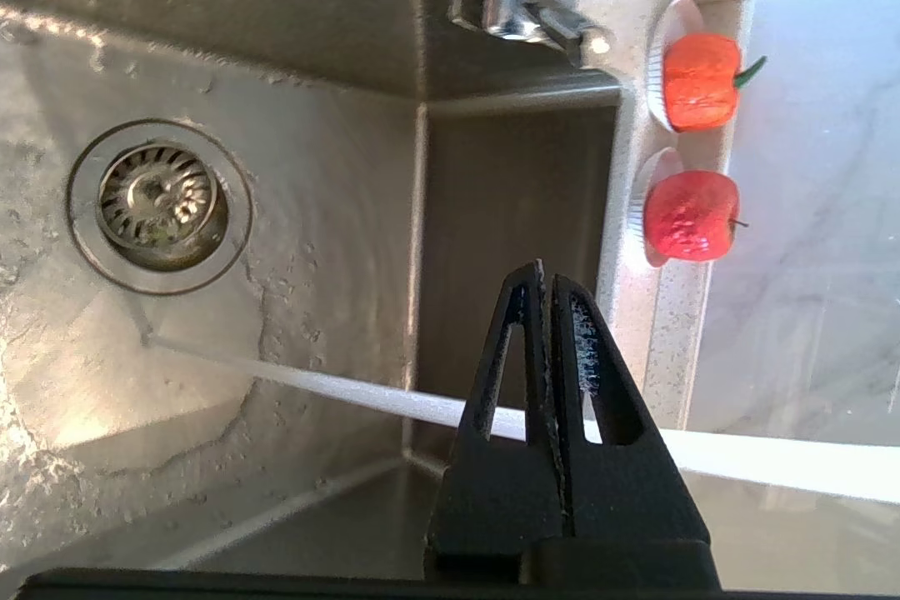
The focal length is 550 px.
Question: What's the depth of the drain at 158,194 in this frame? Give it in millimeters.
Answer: 384 mm.

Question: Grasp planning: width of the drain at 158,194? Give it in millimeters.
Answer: 120 mm.

